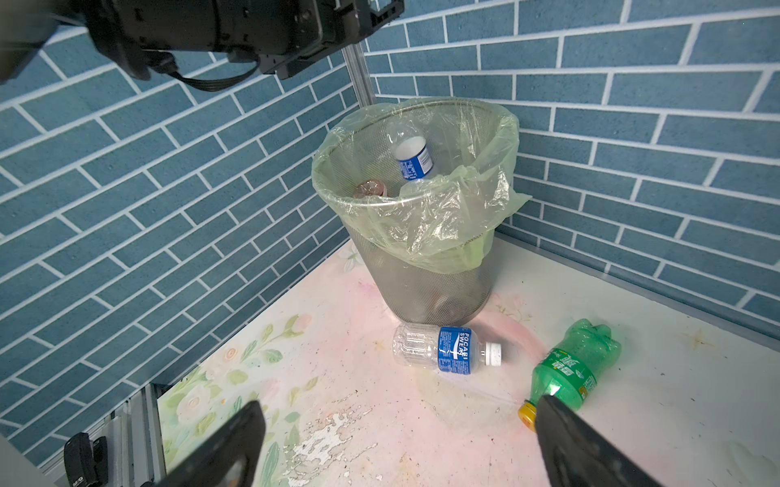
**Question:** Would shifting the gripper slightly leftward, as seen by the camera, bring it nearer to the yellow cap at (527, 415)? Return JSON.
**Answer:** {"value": "no"}

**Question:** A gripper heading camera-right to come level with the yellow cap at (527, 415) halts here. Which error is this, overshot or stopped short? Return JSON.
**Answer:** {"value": "stopped short"}

